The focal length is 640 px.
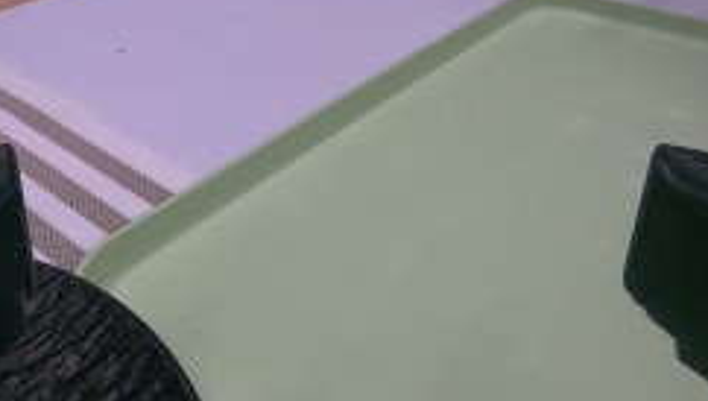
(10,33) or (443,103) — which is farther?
(10,33)

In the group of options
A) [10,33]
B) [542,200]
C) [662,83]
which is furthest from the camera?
[10,33]

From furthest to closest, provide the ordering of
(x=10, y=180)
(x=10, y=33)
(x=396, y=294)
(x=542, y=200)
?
1. (x=10, y=33)
2. (x=542, y=200)
3. (x=396, y=294)
4. (x=10, y=180)

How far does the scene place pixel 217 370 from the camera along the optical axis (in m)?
0.184

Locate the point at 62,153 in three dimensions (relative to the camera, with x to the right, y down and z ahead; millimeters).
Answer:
(-132, -21, 275)

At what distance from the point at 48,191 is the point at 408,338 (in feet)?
0.521

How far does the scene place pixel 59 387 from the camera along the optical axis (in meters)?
0.160

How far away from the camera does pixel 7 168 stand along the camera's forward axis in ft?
0.249

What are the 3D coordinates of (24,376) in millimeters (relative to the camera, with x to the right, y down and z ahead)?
(-89, 48, 163)

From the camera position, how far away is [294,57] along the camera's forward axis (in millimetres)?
368

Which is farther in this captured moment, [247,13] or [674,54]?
[247,13]

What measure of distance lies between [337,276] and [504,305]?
5.5 centimetres

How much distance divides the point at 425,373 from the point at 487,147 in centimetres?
13.2

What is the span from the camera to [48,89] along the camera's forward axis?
0.323 metres

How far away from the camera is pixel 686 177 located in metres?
0.083

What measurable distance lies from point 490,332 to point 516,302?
0.017 meters

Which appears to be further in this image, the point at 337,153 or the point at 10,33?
the point at 10,33

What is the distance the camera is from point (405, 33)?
1.315 ft

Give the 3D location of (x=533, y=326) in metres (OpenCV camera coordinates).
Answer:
(0.056, 0.040, 0.209)

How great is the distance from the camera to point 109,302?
0.575ft

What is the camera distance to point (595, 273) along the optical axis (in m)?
0.230

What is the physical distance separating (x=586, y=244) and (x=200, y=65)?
22.4cm

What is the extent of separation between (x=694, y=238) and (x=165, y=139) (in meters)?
0.247
